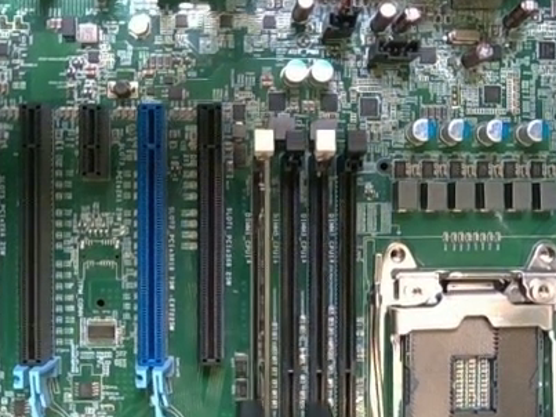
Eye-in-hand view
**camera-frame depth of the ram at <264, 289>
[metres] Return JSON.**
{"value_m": 0.197}

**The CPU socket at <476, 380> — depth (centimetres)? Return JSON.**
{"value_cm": 20.3}

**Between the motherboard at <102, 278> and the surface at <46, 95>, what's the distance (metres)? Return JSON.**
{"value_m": 0.069}

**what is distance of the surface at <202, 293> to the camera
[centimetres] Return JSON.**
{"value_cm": 18.5}

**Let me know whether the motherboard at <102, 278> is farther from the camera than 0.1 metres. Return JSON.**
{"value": true}

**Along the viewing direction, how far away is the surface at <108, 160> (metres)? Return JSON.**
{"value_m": 0.190}

